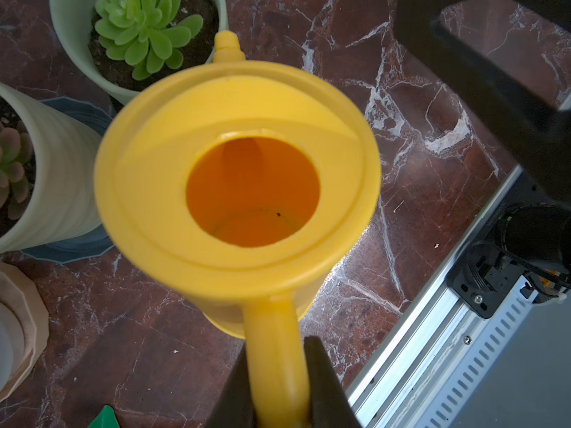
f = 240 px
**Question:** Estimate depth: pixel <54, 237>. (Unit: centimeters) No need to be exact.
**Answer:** 17 cm

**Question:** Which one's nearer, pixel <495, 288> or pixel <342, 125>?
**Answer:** Pixel <342, 125>

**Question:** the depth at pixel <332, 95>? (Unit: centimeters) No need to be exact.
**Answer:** 9 cm

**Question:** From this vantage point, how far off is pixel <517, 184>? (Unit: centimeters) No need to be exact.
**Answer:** 29 cm

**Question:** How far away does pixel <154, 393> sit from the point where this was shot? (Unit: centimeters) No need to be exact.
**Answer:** 25 cm

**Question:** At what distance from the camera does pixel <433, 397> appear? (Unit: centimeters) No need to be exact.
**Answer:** 30 cm

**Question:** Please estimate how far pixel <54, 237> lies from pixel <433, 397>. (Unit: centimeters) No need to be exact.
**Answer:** 42 cm

